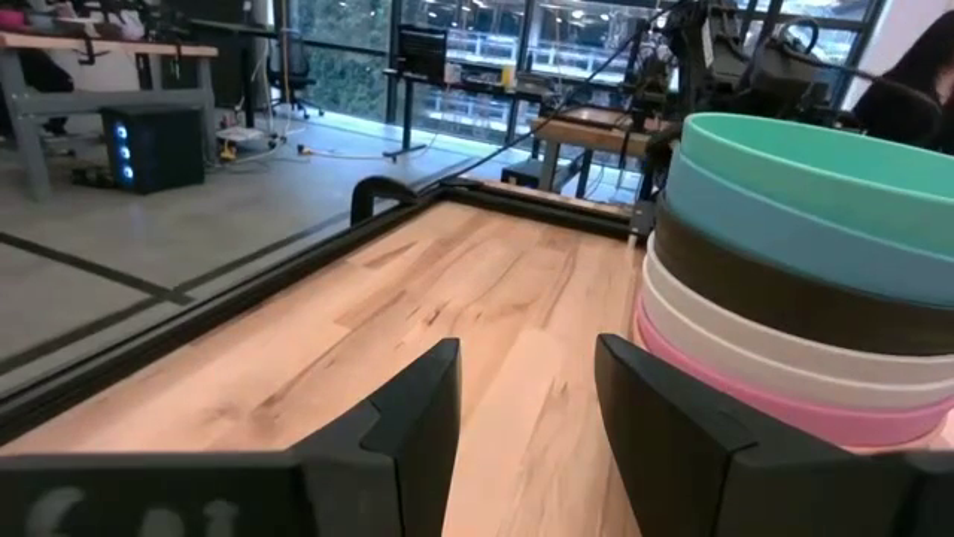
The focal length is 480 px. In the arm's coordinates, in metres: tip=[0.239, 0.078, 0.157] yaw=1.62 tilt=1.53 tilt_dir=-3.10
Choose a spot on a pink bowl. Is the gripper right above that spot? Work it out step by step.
Pink bowl: at (853, 422)
Going straight down, the gripper lands: below the picture
Offset right in the picture ≈ 0.135 m
Offset up in the picture ≈ 0.049 m
Picture right, in the arm's axes = (cos(yaw), sin(yaw)) = (cos(1.62), sin(1.62)) = (-0.049, 0.999)
Picture up, in the arm's axes = (-sin(yaw), cos(yaw)) = (-0.999, -0.049)
Move = offset right * picture right + offset up * picture up = 0.135 * (-0.049, 0.999) + 0.049 * (-0.999, -0.049) = (-0.056, 0.132) m
Goal = tip + move = (0.239, 0.078) + (-0.056, 0.132) = (0.183, 0.210) m
Length of the move = sqrt((-0.056)^2 + 0.132^2) = 0.143 m
Lined up (within 0.02 m)? 0.143 >= 0.02, so no
